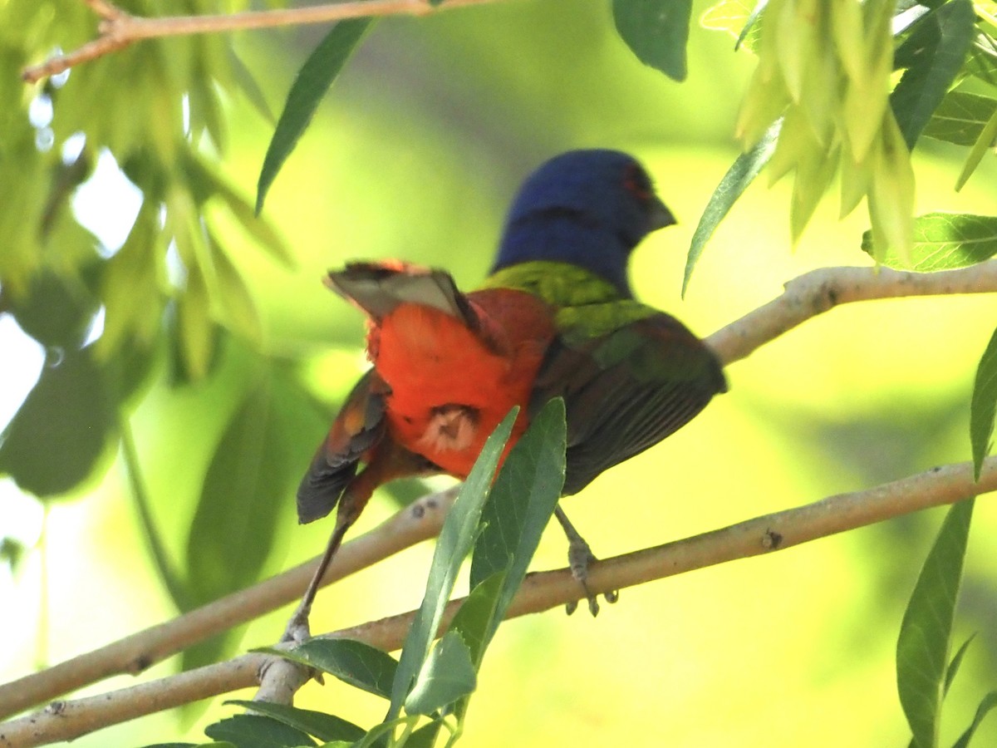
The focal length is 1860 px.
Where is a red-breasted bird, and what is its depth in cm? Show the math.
Position in the image: (517, 349)
Endpoints: (297, 497), (672, 221)
Size in the image = sqrt((672 - 297)**2 + (497 - 221)**2) = 466 px
Actual size ~ 10.5 cm
Depth = focal length * actual size / size in the image = 1860 * 10.5 / 466 = 41.9 cm
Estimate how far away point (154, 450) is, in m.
0.52
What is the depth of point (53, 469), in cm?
47.6
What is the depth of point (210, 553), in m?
0.48
